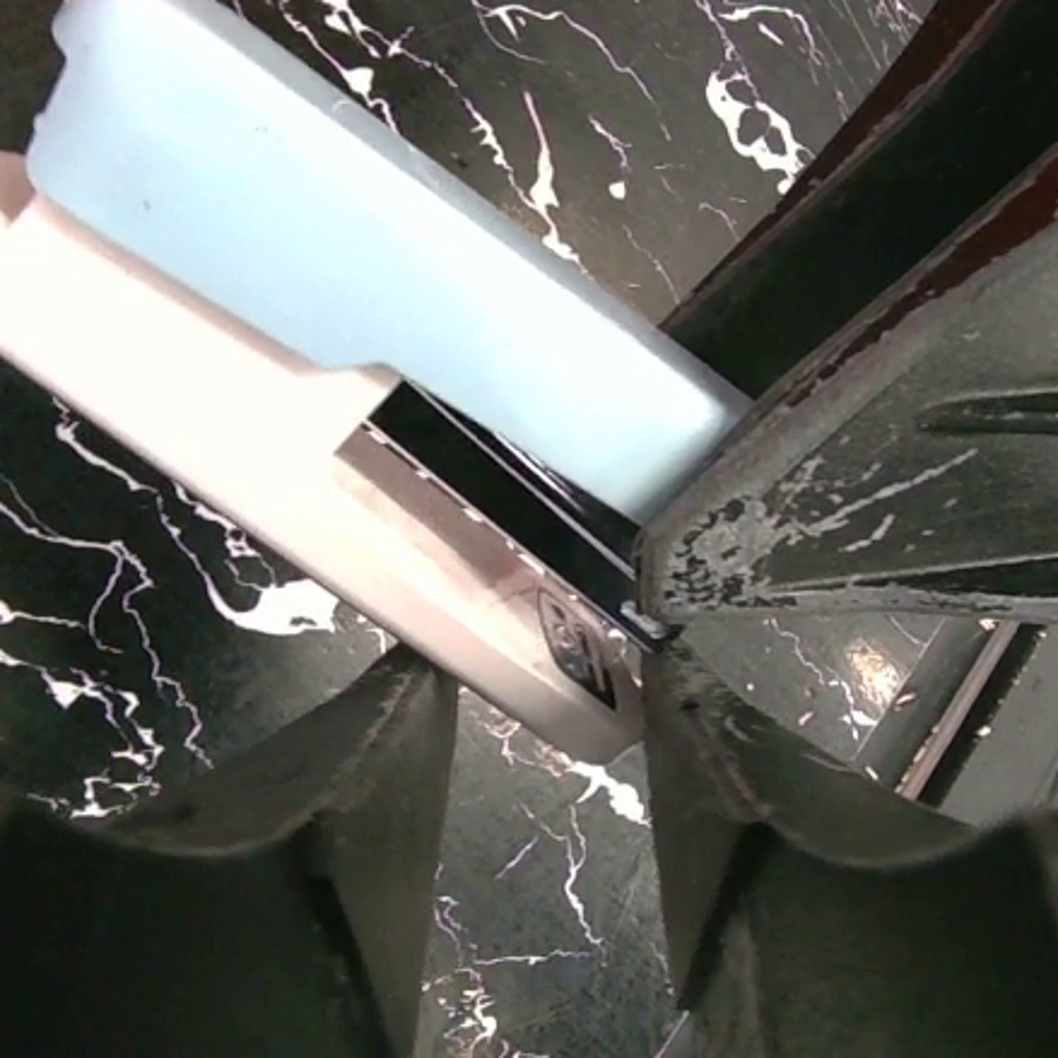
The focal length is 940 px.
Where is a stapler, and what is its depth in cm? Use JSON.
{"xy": [230, 266], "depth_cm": 9.2}
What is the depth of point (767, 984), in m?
0.06
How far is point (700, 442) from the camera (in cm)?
10.4
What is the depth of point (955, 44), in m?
0.12
